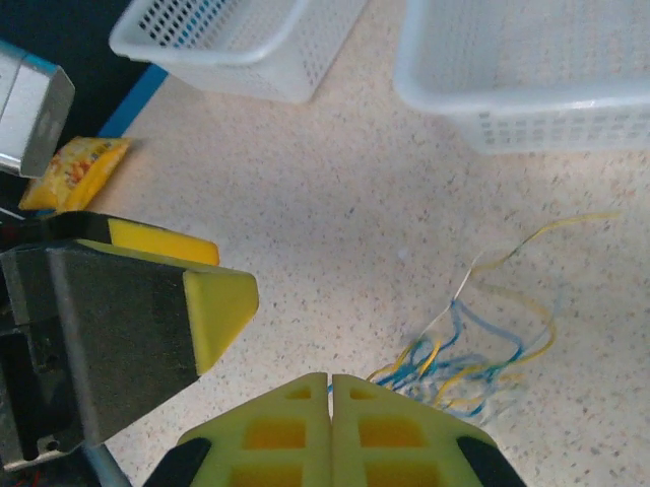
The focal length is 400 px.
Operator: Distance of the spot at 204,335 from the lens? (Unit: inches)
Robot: 5 in
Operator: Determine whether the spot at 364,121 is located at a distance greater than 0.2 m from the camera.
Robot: Yes
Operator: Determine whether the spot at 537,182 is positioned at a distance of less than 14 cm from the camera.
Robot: No
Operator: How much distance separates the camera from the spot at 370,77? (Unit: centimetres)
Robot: 40 cm
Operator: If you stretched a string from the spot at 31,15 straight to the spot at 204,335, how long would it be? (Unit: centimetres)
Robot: 59 cm
